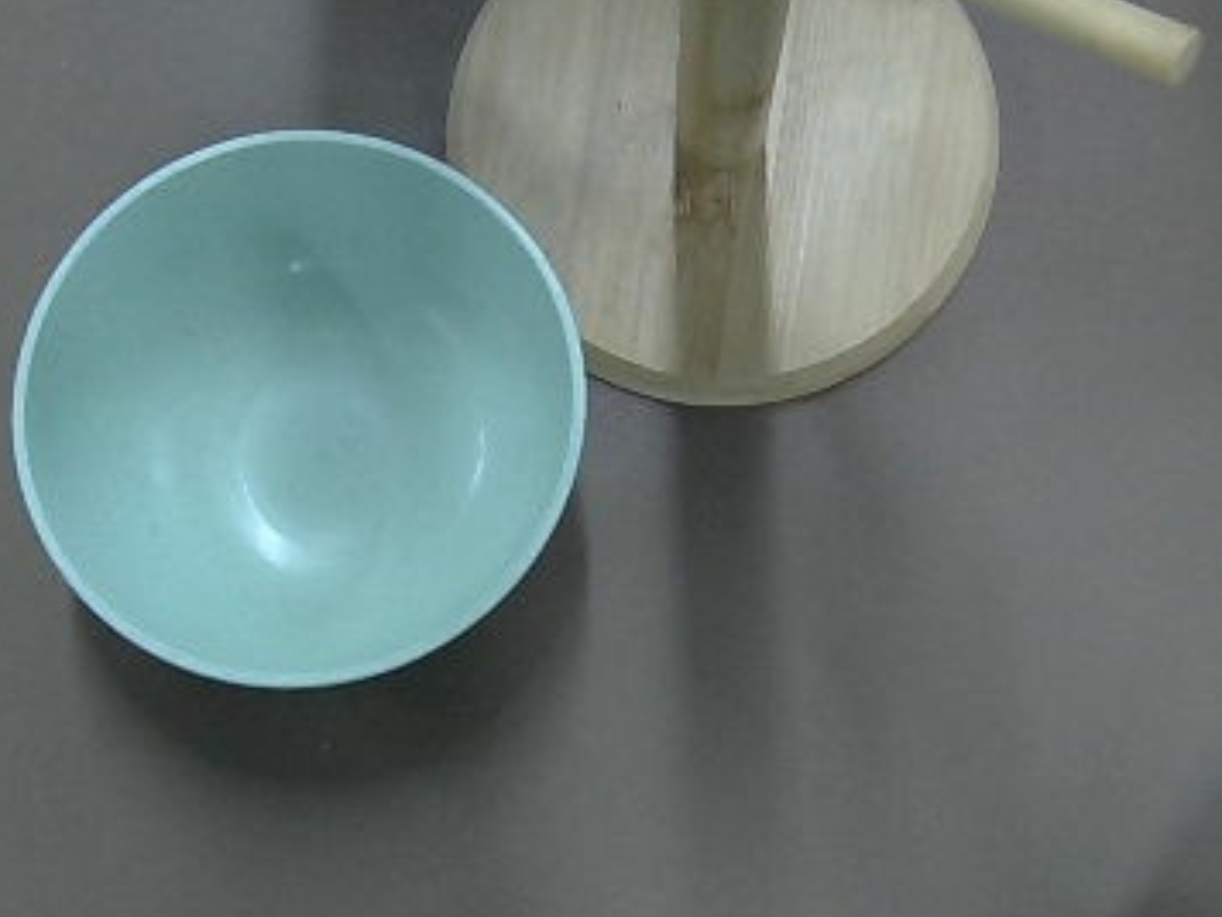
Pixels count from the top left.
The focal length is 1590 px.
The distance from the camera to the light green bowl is 42.6cm.
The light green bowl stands 5.5cm high.
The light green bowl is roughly 13.4cm across.
